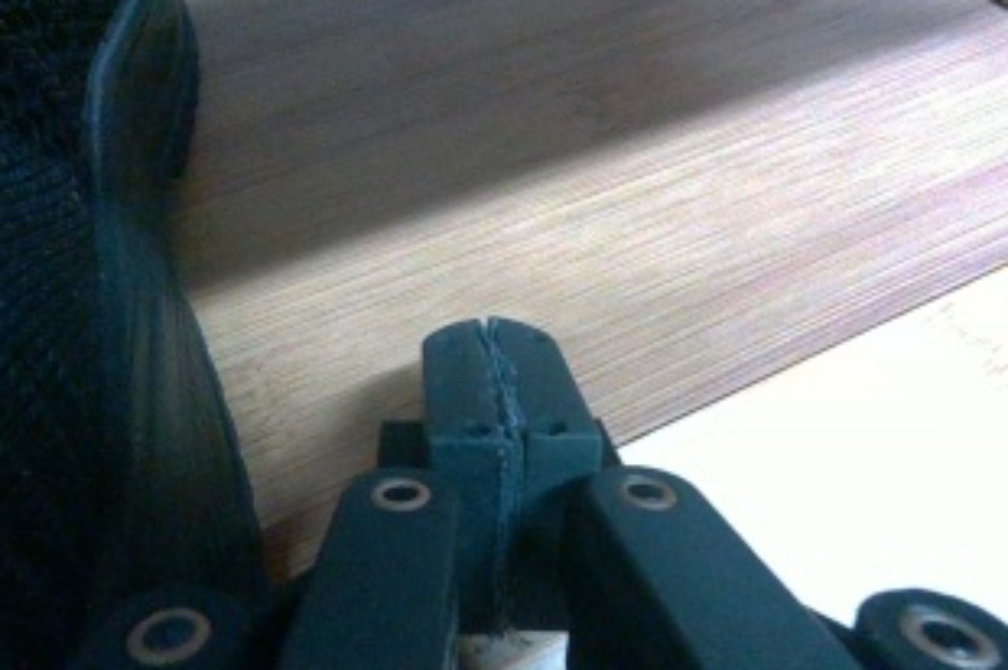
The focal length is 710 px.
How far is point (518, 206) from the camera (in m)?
0.140
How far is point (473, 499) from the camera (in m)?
0.076
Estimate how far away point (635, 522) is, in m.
0.065
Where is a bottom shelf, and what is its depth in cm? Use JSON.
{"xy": [635, 180], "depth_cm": 14.3}
